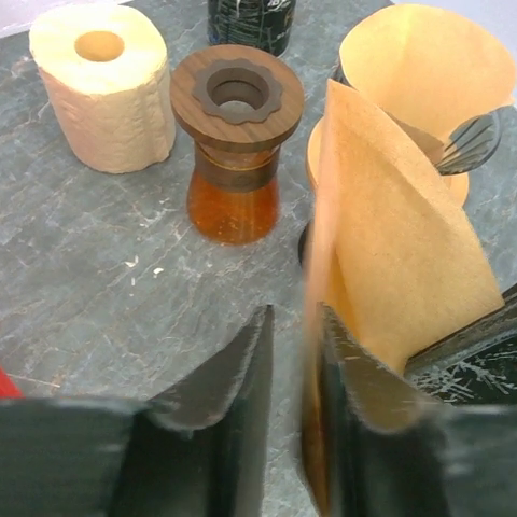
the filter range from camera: 0.134 m
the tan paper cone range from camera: 0.304 m
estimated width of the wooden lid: 0.097 m
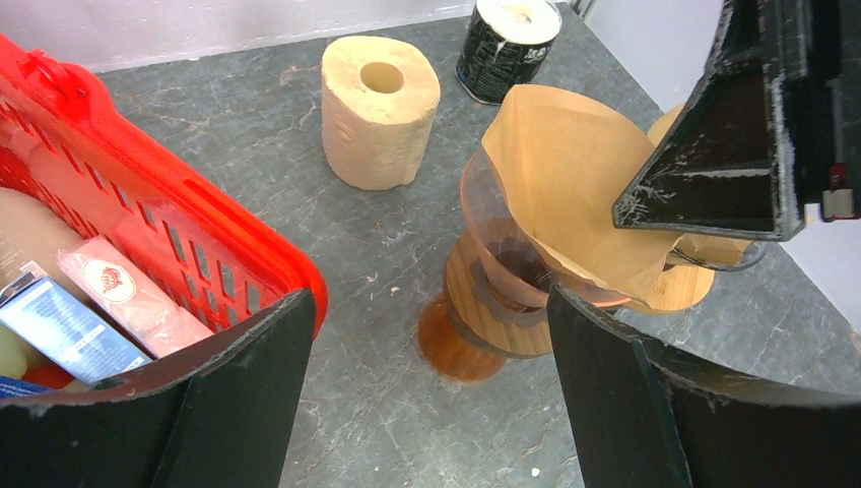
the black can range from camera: 0.489 m
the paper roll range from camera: 0.393 m
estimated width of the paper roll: 0.109 m
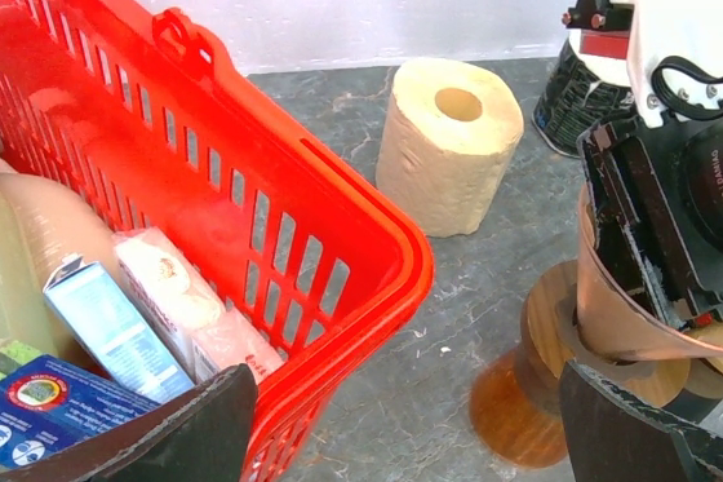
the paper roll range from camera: 0.423 m
